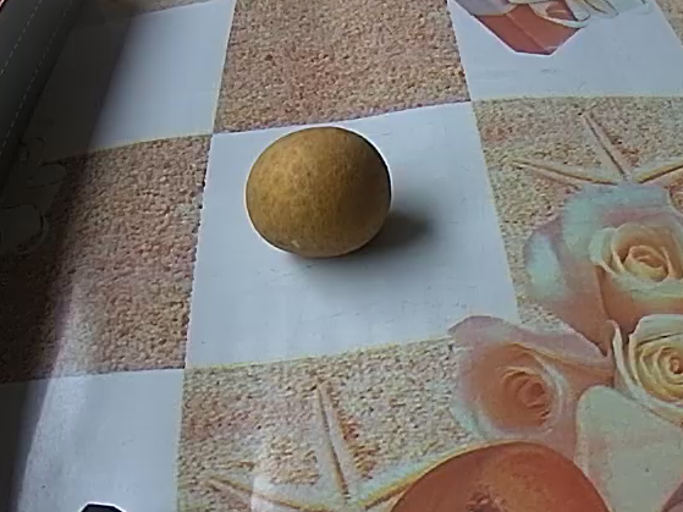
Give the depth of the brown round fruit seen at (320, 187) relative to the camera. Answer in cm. around 13.3 centimetres
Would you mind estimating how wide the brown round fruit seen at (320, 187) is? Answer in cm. around 2.7 centimetres
